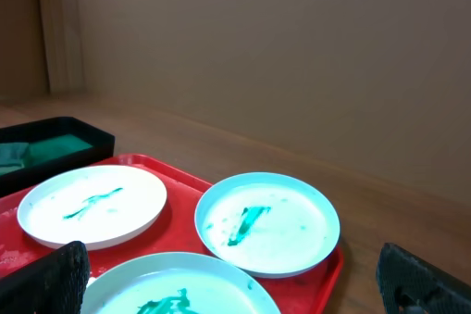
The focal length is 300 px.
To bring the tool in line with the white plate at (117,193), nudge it left.
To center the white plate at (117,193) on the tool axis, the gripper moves 17.6 centimetres left and 18.1 centimetres down.
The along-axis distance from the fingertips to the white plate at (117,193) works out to 30.9 centimetres.
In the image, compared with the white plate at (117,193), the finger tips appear lower.
